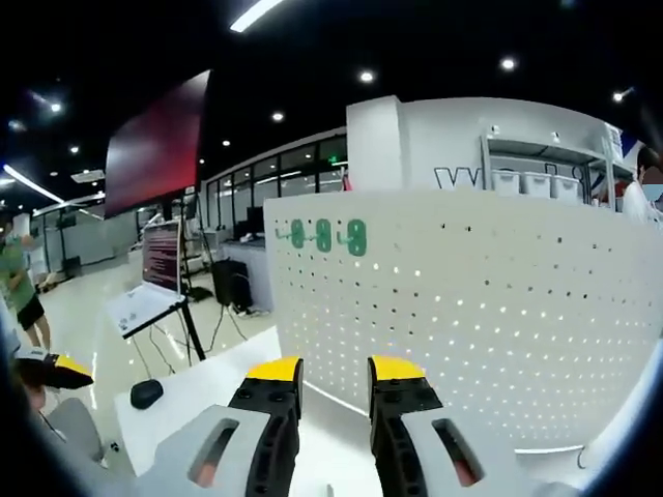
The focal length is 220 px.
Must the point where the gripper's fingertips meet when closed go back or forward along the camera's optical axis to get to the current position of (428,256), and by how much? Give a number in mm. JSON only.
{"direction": "forward", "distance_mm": 88}

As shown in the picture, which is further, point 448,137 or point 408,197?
point 448,137

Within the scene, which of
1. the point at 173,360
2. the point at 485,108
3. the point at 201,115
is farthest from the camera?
the point at 485,108

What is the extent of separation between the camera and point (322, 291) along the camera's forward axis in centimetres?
31.9

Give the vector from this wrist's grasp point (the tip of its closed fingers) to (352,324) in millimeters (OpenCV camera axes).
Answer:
(14, 41, 169)

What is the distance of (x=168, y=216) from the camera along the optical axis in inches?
23.52

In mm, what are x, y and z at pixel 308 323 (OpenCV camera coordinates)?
(-45, 114, 355)

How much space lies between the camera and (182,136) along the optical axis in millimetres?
392

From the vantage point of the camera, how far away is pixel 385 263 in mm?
248

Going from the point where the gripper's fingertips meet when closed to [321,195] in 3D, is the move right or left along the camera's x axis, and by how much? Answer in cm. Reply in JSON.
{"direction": "left", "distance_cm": 2.9}

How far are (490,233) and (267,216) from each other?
1.100ft

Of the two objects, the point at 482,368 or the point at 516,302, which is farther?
the point at 482,368

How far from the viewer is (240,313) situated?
224.8cm

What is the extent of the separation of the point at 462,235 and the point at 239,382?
49.6 cm

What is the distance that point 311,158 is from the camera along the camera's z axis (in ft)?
12.368

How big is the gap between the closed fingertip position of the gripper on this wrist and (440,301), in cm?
13.5

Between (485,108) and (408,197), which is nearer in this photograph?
(408,197)

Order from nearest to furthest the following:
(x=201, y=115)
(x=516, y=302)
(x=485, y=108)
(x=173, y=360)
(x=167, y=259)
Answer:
(x=516, y=302) < (x=201, y=115) < (x=167, y=259) < (x=173, y=360) < (x=485, y=108)

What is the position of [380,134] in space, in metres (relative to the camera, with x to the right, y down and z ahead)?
(0.551, -1.470, 2.307)

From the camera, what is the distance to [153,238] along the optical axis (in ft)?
1.984

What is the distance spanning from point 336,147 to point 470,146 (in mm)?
2225

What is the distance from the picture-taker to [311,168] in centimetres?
379.8

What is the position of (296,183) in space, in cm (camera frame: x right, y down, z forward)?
(-74.2, -140.7, 406.1)

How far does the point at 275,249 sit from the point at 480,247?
1.016 feet

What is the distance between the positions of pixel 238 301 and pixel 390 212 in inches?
98.62

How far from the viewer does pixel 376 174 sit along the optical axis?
244.7cm

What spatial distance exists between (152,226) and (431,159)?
106.26 inches
